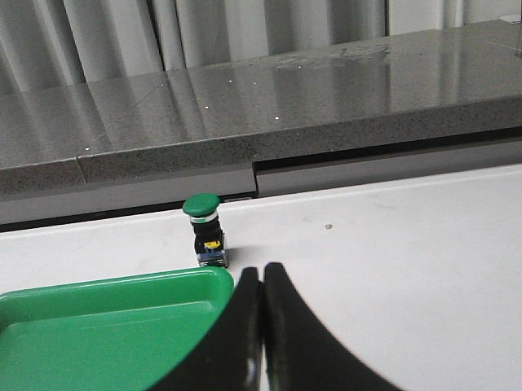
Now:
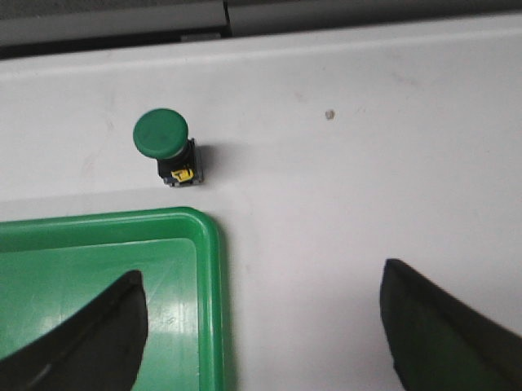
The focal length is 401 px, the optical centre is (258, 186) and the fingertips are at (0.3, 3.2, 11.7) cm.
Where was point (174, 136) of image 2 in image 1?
[209, 202]
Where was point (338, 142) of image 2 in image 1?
[335, 239]
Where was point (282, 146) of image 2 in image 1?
[291, 244]
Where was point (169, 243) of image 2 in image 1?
[192, 305]
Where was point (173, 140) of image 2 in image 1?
[208, 204]
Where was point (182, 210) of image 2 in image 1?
[206, 269]
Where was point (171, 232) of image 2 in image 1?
[196, 294]
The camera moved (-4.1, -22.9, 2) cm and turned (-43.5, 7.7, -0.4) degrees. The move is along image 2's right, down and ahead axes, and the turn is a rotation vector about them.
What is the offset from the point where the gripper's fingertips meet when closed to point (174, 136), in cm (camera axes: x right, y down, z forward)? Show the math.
In image 1: (209, 202)
Lens distortion: small
Corrected for the turn = (209, 202) rotated by (43.5, -7.7, 0.4) degrees = (125, -173)
Parallax in y = -173 - 136 = -309 px
Pixels from centre = -173 - 186 = -359 px
Depth = (focal length * move down - pixels from centre * move ahead) / parallax = (401 * (-22.9) - (-359) * 2) / (-309) = (-9182.9 - (-718)) / (-309) = -8464.9 / (-309) = 27.4 cm
Right of the camera = (x - centre x) * depth / focal length = (174 - 258) * 27.4 / 401 = -5.7 cm
Down from the camera = (y - centre y) * depth / focal length = (136 - 186) * 27.4 / 401 = -3.4 cm
From the fingertips = (right, down, depth) - fingertips = (-5.7, -3.4, 27.4) - (0.3, 3.2, 11.7) = (-6.0, -6.6, 15.7) cm
Between the fingers? no
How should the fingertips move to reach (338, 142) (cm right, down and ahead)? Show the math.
In image 1: (335, 239)
Lens distortion: small
Corrected for the turn = (335, 239) rotated by (43.5, -7.7, 0.4) degrees = (289, -103)
Parallax in y = -103 - 142 = -245 px
Pixels from centre = -103 - 186 = -289 px
Depth = (focal length * move down - pixels from centre * move ahead) / parallax = (401 * (-22.9) - (-289) * 2) / (-245) = (-9182.9 - (-578)) / (-245) = -8604.9 / (-245) = 35.1 cm
Right of the camera = (x - centre x) * depth / focal length = (338 - 258) * 35.1 / 401 = 7.0 cm
Down from the camera = (y - centre y) * depth / focal length = (142 - 186) * 35.1 / 401 = -3.9 cm
From the fingertips = (right, down, depth) - fingertips = (7.0, -3.9, 35.1) - (0.3, 3.2, 11.7) = (6.7, -7.1, 23.4) cm
Between the fingers? no
